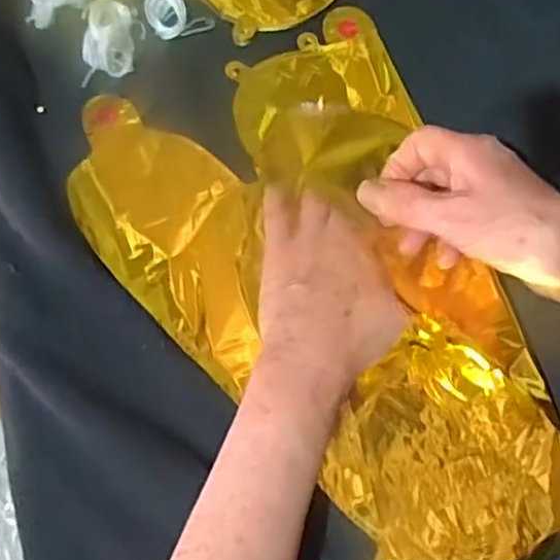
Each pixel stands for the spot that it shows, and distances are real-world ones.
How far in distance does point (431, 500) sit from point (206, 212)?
24.2 cm

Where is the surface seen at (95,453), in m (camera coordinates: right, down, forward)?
(-0.111, 0.106, 0.402)

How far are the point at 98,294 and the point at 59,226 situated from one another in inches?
2.33

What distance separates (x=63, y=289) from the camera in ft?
1.461

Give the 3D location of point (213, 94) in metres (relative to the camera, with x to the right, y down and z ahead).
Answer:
(-0.050, -0.141, 0.498)

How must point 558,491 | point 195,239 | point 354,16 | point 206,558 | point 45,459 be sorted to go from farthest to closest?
point 354,16 > point 195,239 > point 45,459 > point 558,491 > point 206,558

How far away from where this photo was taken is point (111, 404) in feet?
1.351

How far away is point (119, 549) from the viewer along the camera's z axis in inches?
14.90

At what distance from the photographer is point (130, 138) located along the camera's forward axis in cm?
47.8

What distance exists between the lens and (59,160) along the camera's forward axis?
0.484 meters

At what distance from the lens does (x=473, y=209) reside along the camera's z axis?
0.320 m

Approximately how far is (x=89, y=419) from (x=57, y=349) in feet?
0.174

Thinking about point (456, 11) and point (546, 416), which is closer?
point (546, 416)

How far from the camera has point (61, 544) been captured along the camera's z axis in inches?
15.35

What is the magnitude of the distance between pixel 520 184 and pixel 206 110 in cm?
26.3

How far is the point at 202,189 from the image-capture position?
1.511ft

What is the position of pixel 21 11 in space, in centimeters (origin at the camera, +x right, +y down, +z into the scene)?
(-19.6, -20.4, 51.6)

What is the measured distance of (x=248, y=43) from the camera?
0.503 m

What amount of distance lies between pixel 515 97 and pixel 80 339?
0.354m

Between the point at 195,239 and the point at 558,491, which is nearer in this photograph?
the point at 558,491

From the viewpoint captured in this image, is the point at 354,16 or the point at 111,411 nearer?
the point at 111,411

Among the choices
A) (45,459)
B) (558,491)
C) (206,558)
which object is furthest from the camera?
(45,459)

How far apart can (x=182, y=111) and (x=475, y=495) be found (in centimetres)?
34.0
